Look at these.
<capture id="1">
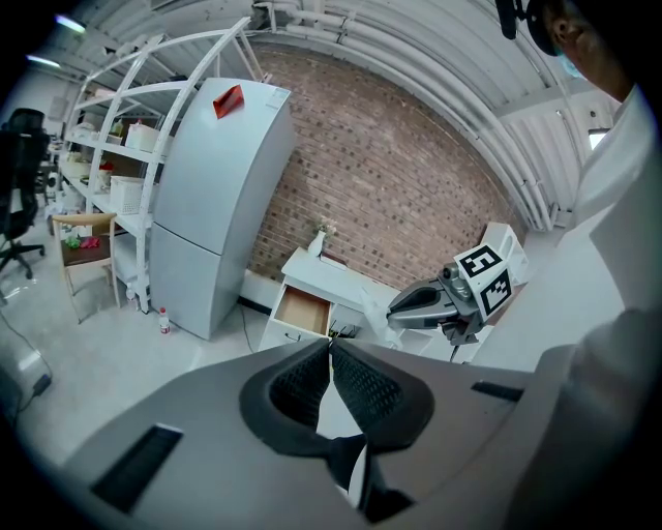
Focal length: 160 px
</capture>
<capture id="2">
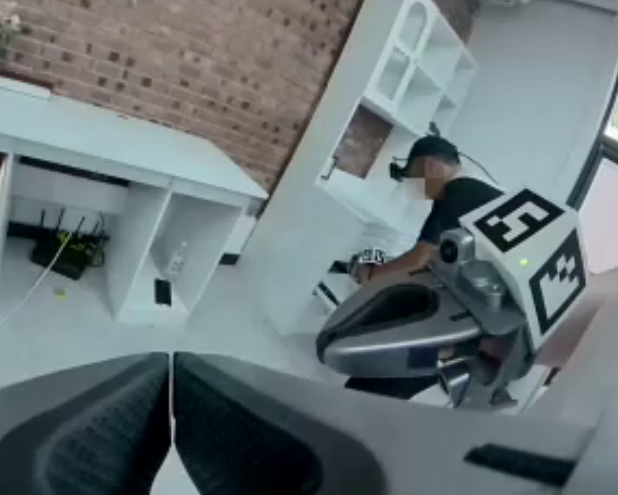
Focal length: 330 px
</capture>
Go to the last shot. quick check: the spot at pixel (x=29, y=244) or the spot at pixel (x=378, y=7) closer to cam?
the spot at pixel (x=29, y=244)
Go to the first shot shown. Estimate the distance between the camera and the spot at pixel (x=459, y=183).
1.4 meters
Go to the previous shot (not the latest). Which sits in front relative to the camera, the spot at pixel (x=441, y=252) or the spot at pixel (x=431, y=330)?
the spot at pixel (x=431, y=330)
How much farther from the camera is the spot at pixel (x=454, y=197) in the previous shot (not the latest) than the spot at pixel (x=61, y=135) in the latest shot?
0.7 meters
